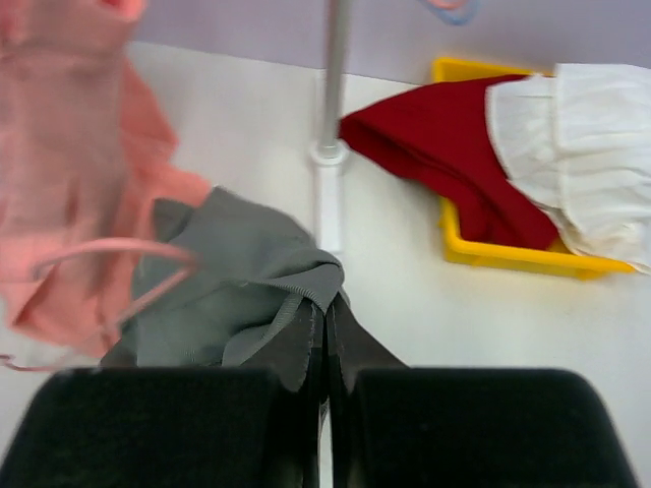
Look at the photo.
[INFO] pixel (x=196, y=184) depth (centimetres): 53.8
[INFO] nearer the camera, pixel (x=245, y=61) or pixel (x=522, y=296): pixel (x=522, y=296)
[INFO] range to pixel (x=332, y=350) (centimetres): 9.1
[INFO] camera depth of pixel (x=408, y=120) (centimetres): 55.6
